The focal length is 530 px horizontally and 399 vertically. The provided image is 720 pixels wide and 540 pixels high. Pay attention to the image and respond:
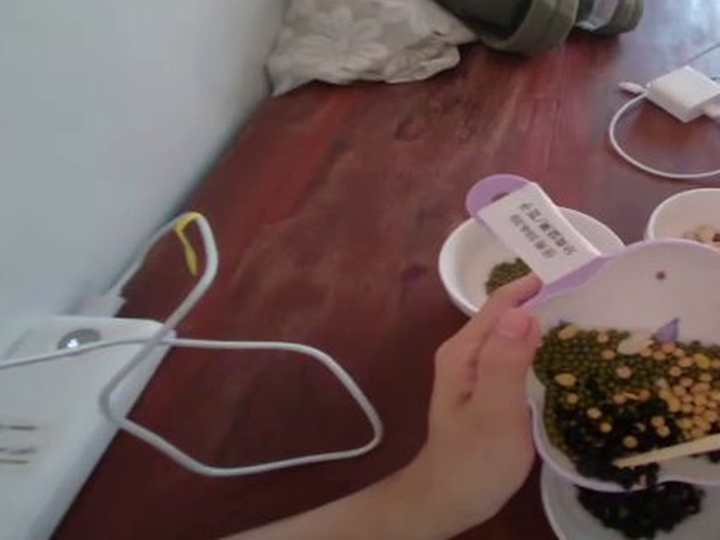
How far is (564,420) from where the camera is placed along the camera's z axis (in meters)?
0.24

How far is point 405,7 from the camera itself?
49.5 centimetres

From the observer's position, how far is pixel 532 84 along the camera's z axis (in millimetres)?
501

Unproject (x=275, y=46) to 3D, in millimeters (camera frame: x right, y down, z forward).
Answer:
(-76, -280, 542)

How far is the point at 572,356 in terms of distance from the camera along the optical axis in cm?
24.2

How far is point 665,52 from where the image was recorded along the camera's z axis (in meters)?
0.51

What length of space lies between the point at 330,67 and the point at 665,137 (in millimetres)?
327

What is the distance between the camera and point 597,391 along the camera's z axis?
0.777 feet

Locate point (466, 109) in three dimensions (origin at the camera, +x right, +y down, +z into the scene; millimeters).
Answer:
(94, -201, 489)

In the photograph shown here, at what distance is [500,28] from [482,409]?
512mm

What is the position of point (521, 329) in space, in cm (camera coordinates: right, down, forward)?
(6.1, 3.2, 20.4)

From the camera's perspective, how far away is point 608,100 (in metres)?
0.47

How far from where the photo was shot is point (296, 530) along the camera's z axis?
0.26 metres

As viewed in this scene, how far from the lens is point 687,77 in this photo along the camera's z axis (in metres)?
0.42
